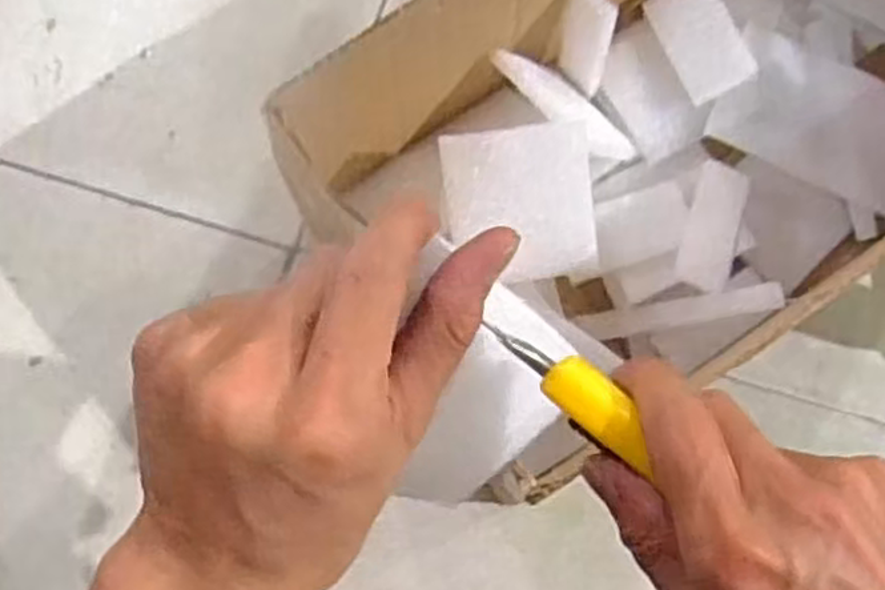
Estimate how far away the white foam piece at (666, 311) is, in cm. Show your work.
Opposite edges: (583, 330), (784, 294)
Physical size ~ 12.5 cm
Size in pixels = sqrt((784 - 583)**2 + (330 - 294)**2) = 204 px
Focal length ~ 920 px
Depth = focal length * physical size / size in pixels = 920 * 12.5 / 204 = 56.4 cm
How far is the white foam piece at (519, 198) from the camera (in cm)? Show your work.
Opposite edges: (518, 126), (518, 282)
Physical size ~ 8.6 cm
Size in pixels = 282 - 126 = 156 px
Depth = focal length * physical size / size in pixels = 920 * 8.6 / 156 = 50.7 cm
